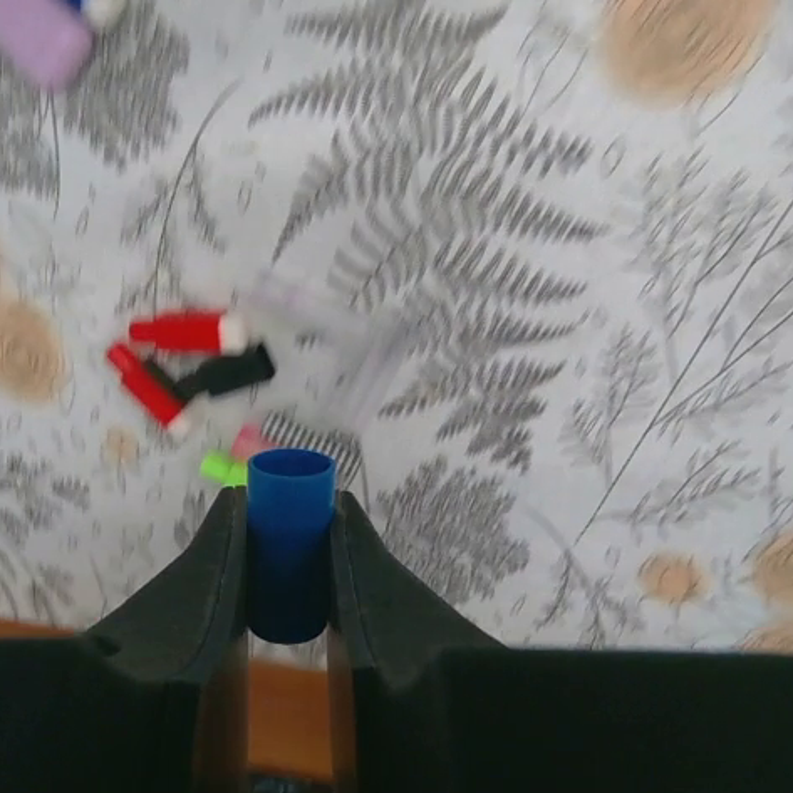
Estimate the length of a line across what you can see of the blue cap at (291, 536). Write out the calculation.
Real span ~ 3.5 cm
Opposite edges: (291, 448), (291, 642)
Span in pixels = 642 - 448 = 194 px
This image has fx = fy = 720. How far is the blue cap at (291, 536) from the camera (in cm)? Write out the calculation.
Distance from the camera = focal length * real span / span in pixels = 720 * 3.5 / 194 = 13.0 cm
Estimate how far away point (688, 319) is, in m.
0.213
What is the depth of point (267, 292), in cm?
24.0
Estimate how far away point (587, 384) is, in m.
0.228
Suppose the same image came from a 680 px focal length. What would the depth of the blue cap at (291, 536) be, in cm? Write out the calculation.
Distance from the camera = focal length * real span / span in pixels = 680 * 3.5 / 194 = 12.3 cm
